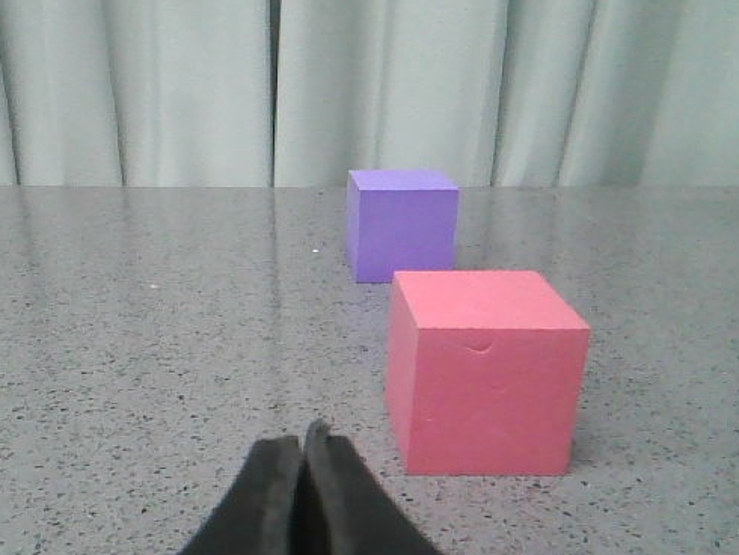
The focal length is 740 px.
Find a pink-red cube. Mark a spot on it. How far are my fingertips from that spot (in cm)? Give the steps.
Where the fingertips would meet: pixel (296, 529), depth ≈ 11.6 cm
Pink-red cube: pixel (487, 344), depth ≈ 25.7 cm
Forward = object depth - fingertip depth = 25.7 - 11.6 = 14.1 cm
Right of the fingertips ≈ 6.5 cm
Down from the fingertips ≈ -2.4 cm
Distance = sqrt(forward^2 + right^2 + down^2) = sqrt(14.1^2 + 6.5^2 + (-2.4)^2) = 15.7 cm
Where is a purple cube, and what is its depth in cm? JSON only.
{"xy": [404, 211], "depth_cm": 44.7}
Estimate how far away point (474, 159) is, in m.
0.695
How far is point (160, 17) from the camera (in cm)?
63.7
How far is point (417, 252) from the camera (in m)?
0.459
